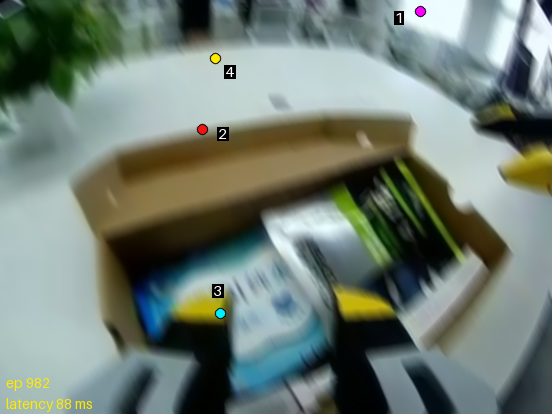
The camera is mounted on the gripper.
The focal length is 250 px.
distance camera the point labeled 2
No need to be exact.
15in.

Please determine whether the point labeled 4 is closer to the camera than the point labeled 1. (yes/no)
Yes.

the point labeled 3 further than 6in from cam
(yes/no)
No.

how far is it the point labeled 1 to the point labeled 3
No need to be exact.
230in.

